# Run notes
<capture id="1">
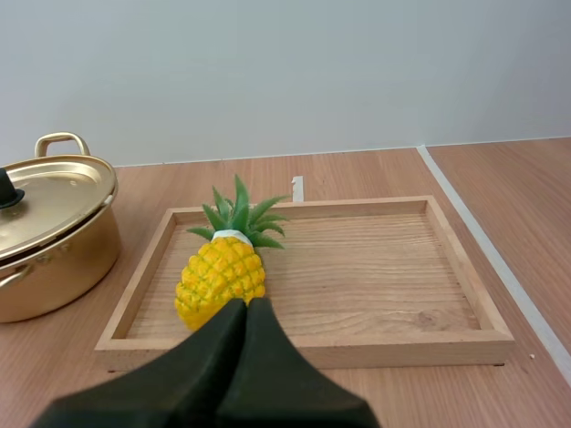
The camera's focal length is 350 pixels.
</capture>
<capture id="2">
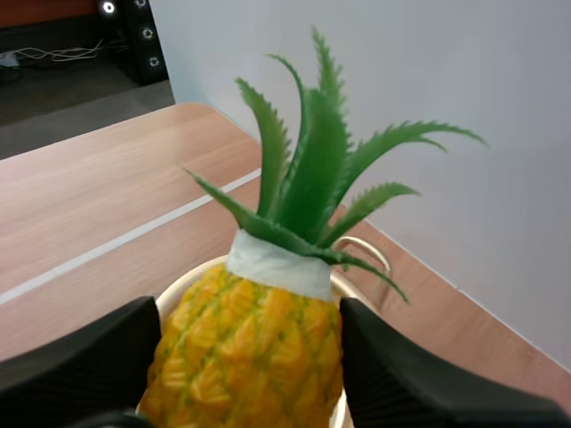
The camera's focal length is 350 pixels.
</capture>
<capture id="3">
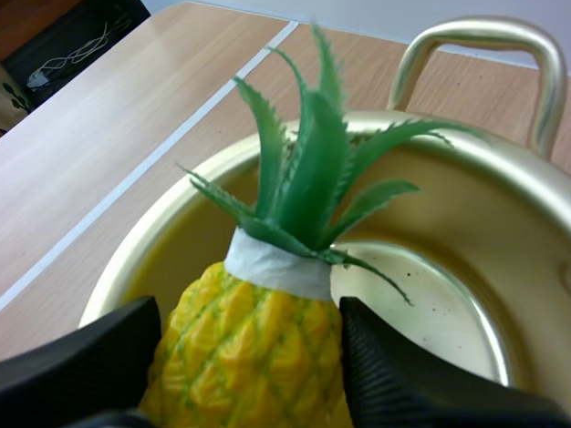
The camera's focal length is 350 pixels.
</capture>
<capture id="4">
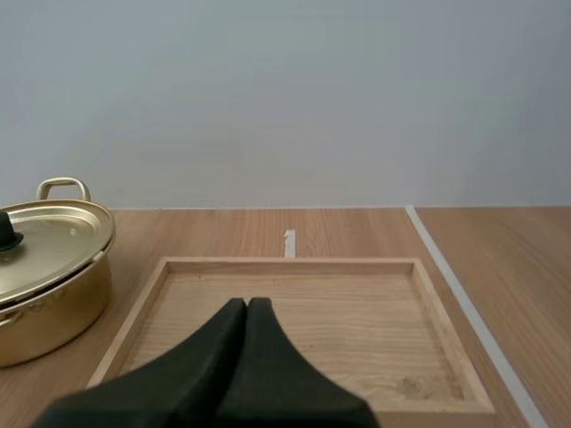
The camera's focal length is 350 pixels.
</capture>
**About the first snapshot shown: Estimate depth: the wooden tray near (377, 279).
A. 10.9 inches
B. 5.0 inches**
A

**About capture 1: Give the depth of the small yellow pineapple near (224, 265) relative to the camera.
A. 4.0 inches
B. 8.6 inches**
B

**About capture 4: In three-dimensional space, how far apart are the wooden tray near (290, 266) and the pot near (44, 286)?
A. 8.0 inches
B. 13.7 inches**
A

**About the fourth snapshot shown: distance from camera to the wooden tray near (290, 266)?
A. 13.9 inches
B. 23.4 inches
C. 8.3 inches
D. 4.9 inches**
A

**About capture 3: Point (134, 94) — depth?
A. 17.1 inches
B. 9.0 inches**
A

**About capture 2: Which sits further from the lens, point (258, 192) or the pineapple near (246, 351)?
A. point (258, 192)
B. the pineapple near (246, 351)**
A

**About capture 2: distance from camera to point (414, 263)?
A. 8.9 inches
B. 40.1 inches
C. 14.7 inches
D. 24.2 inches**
C

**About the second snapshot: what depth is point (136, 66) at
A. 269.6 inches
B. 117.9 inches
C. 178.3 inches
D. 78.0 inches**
D

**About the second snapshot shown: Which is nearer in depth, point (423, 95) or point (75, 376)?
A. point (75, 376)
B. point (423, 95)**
A

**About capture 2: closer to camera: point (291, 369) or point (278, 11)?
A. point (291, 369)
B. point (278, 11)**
A

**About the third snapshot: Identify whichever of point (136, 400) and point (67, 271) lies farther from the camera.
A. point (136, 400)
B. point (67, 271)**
B

